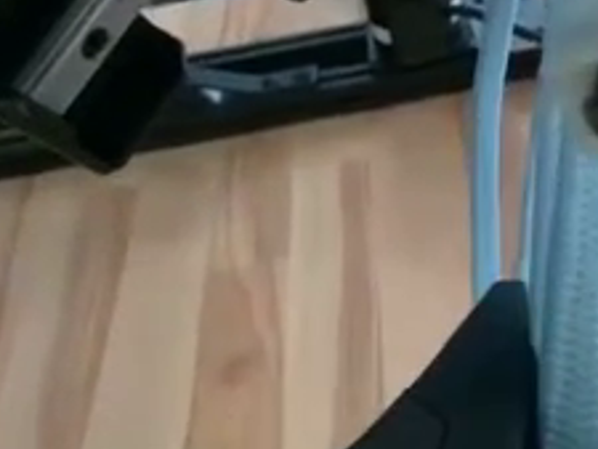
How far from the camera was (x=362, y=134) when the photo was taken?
52.3 centimetres

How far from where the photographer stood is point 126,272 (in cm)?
48.6

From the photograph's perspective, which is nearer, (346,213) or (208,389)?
(208,389)

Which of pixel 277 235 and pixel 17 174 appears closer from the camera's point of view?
pixel 277 235

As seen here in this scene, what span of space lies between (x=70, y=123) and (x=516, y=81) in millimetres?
389

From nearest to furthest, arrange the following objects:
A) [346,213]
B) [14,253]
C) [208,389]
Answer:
[208,389] < [346,213] < [14,253]

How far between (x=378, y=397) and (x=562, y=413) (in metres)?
0.31

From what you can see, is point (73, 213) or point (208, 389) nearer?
point (208, 389)

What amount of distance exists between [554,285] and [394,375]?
12.39 inches

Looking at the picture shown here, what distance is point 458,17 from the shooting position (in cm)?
51.5

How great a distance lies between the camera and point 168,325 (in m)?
0.45

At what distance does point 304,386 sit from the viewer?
39.3cm

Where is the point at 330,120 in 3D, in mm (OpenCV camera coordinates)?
(22, -64, 541)

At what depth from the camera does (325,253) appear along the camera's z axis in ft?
1.49

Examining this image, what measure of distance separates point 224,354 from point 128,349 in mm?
49

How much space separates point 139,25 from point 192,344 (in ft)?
0.86

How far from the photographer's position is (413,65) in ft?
1.72

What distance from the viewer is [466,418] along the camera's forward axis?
0.07 metres

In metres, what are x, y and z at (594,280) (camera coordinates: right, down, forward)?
(0.025, 0.005, 0.072)

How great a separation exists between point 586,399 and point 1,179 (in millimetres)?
551

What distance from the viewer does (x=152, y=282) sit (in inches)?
18.62

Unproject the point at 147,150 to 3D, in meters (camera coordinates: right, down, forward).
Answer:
(-0.088, -0.046, 0.564)

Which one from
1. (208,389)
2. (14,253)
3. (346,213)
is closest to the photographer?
(208,389)
